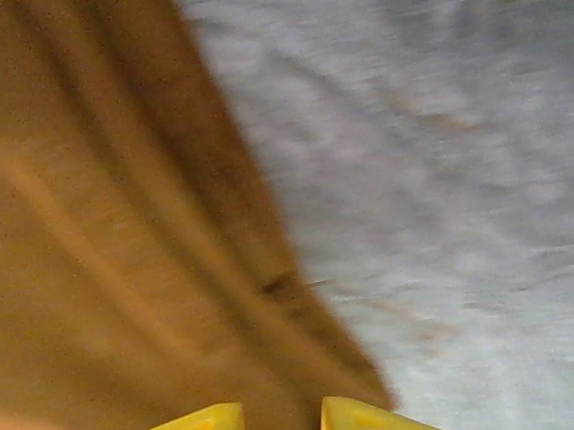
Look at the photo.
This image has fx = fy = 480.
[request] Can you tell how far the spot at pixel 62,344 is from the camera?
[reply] 18.3 cm
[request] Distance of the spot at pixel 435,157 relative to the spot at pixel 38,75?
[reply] 14.8 cm
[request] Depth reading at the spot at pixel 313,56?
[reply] 18.1 cm
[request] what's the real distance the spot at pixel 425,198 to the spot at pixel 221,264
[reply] 8.0 cm
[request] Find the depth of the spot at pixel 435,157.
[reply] 18.1 cm
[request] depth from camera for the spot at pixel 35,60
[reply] 17.5 cm
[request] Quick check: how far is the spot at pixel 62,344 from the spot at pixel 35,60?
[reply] 10.7 cm
